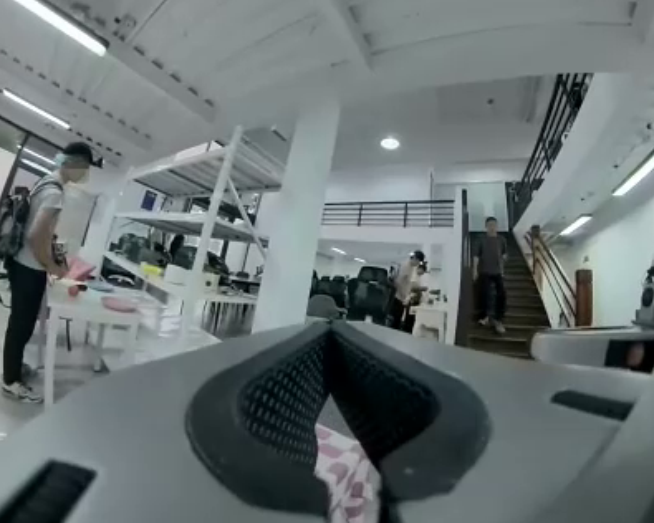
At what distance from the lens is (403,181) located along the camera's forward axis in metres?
6.472

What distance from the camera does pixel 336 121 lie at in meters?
1.753

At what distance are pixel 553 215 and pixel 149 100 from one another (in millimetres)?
6447

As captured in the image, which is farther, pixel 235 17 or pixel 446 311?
pixel 446 311

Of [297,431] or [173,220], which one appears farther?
[173,220]

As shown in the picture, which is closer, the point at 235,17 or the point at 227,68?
the point at 235,17

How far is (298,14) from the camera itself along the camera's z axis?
116.5cm

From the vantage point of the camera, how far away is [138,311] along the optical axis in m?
1.432

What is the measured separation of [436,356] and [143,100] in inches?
148.75

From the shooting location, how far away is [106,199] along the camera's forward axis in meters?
3.845

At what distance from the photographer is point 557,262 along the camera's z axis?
2.991 metres

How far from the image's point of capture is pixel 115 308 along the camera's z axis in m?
1.318

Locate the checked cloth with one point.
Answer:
(345, 487)

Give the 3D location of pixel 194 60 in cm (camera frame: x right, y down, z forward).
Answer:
(-124.3, -177.1, 164.1)

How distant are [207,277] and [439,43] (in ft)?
7.032

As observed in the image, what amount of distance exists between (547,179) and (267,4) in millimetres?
4167

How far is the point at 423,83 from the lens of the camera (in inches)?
53.54

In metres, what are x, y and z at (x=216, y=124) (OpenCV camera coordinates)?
(-1.278, -1.498, 2.400)
